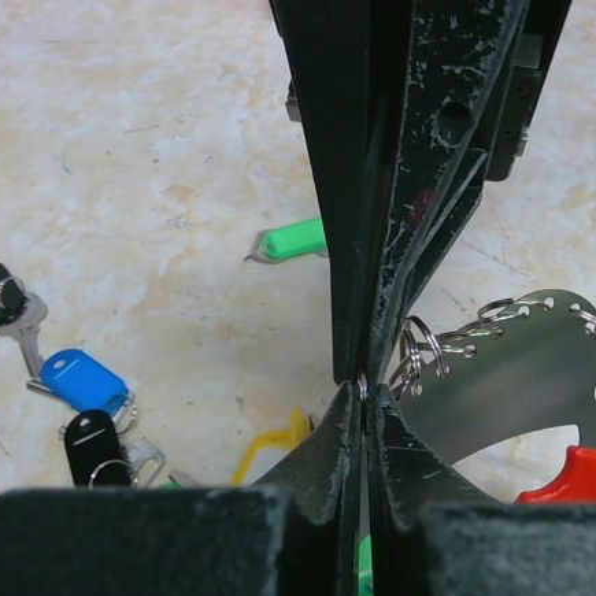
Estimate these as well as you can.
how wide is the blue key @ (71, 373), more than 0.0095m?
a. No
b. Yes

b. Yes

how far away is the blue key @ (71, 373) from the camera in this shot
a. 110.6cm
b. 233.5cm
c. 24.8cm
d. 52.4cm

c. 24.8cm

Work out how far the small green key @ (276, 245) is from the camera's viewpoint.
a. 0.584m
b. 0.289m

b. 0.289m

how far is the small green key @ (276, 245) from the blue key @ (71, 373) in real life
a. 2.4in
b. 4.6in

b. 4.6in

